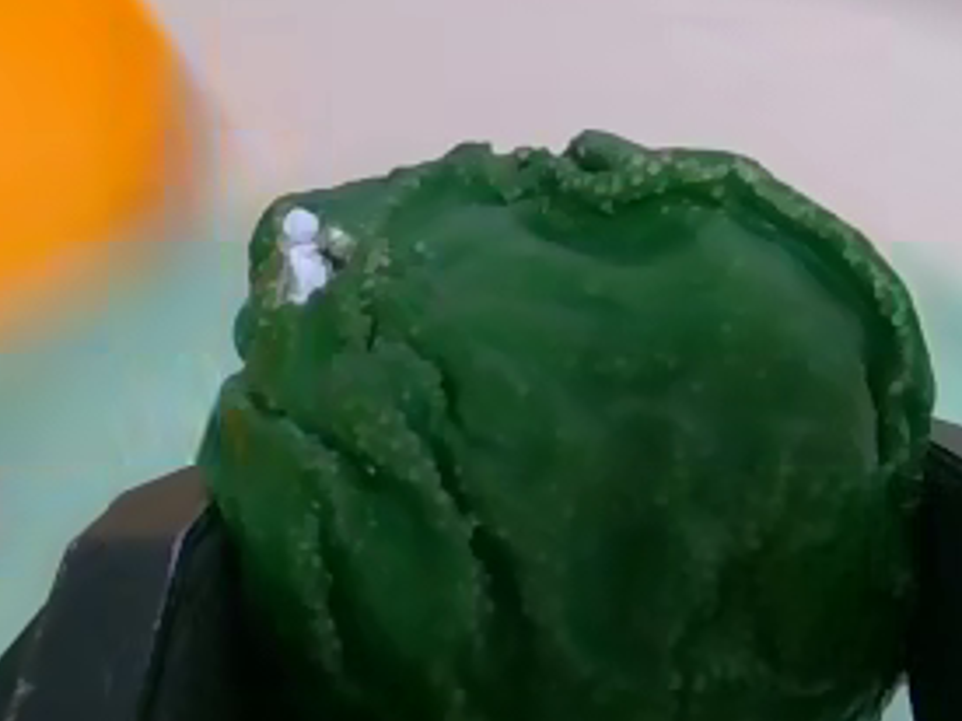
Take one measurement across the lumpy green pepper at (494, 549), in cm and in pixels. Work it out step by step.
Real span ≈ 4.2 cm
Endpoints: (217, 510), (906, 608)
Span in pixels = √((906 − 217)² + (608 − 510)²) = 696 px
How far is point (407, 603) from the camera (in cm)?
7.6
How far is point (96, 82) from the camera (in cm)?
25.7
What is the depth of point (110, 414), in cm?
19.4
